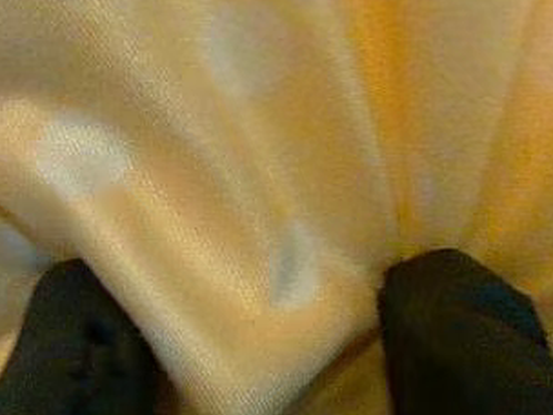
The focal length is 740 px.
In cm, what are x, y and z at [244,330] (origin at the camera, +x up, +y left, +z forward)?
(-1.3, 0.4, 7.9)

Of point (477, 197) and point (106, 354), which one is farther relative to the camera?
point (477, 197)

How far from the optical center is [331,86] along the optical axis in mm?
82

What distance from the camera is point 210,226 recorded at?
0.260ft

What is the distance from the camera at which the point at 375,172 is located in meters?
0.086

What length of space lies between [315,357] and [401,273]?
0.014 metres

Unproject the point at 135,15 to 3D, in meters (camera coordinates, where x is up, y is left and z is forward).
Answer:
(0.019, 0.014, 0.071)

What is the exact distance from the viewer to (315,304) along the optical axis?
3.32 inches

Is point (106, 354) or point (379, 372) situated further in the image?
point (379, 372)

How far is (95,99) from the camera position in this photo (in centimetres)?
7.3

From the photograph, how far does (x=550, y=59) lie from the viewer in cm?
8.6

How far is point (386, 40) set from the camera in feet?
0.269

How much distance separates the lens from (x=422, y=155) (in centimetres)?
8.7

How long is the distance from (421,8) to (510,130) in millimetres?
18

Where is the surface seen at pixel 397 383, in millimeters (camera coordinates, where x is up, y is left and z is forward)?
(-20, -13, 82)

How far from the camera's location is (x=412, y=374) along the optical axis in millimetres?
79

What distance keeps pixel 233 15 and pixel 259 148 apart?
0.048 ft

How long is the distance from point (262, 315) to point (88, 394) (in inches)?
0.92

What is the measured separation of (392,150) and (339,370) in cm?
2.7

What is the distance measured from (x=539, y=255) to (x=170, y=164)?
0.151 ft
